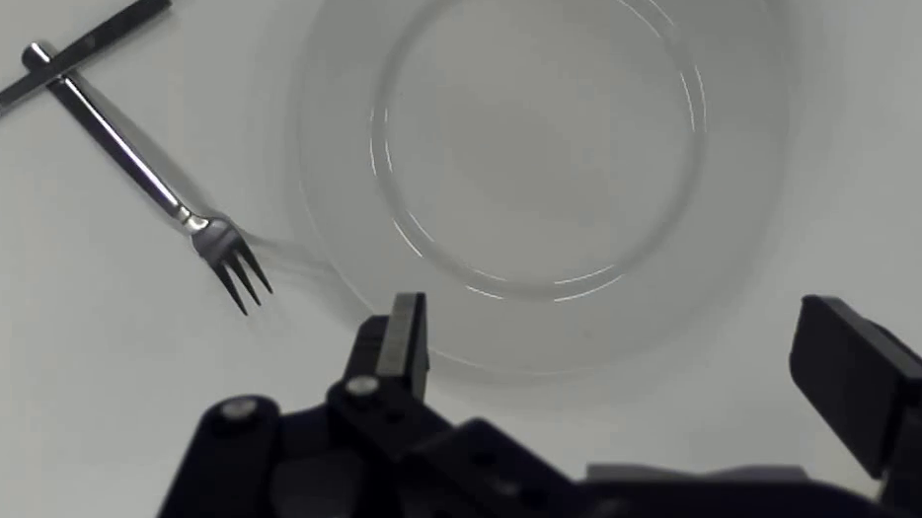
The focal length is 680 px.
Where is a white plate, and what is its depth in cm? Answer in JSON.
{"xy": [543, 98], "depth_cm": 36.2}
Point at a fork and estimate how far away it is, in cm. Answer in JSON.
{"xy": [213, 233], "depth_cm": 37.5}
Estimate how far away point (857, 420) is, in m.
0.13
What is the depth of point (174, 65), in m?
0.36
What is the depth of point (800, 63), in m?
0.37
